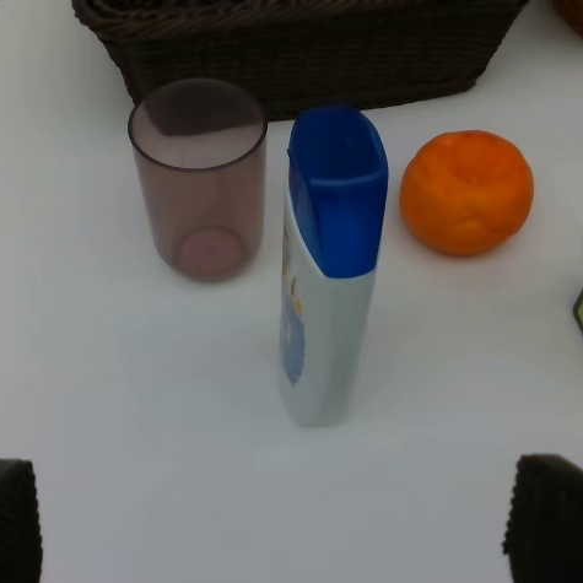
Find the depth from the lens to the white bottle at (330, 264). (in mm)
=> Approx. 271mm.
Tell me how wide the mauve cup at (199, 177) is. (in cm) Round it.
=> Approx. 6cm.
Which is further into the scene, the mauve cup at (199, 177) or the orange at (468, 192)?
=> The orange.
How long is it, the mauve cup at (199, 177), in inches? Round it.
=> Approx. 4in.
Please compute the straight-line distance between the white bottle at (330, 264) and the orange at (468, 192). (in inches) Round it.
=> Approx. 7in.
